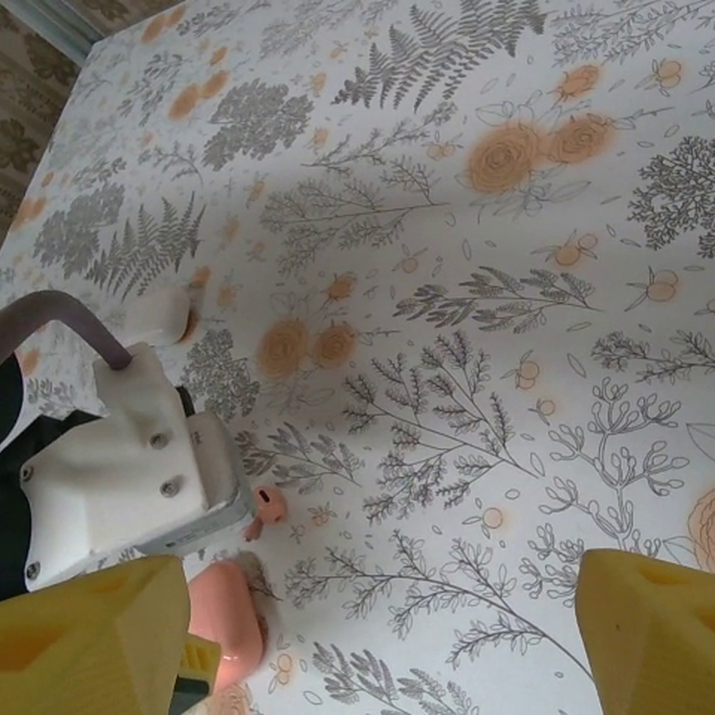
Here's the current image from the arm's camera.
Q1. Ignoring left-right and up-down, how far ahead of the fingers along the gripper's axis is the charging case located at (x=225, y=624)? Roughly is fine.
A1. The approach depth from the fingertips to the charging case located at (x=225, y=624) is about 5 in.

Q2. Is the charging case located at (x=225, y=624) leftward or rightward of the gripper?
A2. With the gripper as reference, the charging case located at (x=225, y=624) sits to the left.

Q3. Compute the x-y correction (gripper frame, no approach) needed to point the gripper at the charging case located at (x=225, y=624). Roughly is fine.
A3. In gripper coordinates, pointing the fingers straight at the charging case located at (x=225, y=624) calls for a shift of 3 in to the left and 7 in down.

